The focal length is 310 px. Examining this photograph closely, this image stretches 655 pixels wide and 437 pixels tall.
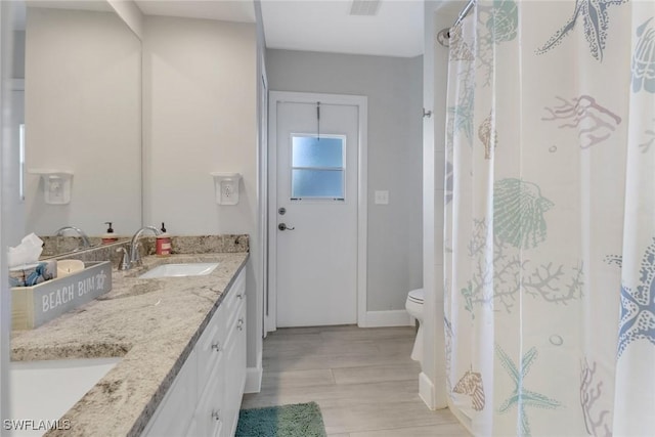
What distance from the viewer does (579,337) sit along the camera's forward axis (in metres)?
0.80

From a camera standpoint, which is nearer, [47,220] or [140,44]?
[47,220]

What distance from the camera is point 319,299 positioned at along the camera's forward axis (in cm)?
285

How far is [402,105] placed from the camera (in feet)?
9.44

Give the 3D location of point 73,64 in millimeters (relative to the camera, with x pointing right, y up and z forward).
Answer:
(-1008, 608, 1237)

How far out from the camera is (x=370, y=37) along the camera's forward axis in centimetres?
252

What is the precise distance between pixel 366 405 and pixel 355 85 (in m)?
2.49

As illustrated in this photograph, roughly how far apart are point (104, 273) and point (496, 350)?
1.33 metres

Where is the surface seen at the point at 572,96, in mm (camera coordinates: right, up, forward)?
(637, 317, 812)

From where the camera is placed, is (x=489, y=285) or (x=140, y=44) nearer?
(x=489, y=285)

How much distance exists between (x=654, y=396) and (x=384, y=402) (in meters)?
1.39

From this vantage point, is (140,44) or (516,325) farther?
(140,44)

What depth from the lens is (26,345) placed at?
0.65m

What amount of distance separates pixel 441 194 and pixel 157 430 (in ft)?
5.15

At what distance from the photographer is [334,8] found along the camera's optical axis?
2146mm

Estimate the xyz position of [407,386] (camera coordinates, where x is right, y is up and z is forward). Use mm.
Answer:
(497, -1039, 1933)

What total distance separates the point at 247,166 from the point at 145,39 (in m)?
0.95

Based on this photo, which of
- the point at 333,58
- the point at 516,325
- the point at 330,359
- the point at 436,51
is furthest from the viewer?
the point at 333,58

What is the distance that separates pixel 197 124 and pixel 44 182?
951 mm

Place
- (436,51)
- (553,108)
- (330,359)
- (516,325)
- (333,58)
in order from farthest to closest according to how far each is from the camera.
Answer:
1. (333,58)
2. (330,359)
3. (436,51)
4. (516,325)
5. (553,108)

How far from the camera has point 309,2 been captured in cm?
209

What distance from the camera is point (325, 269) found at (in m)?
2.85

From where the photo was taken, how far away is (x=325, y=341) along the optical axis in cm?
256
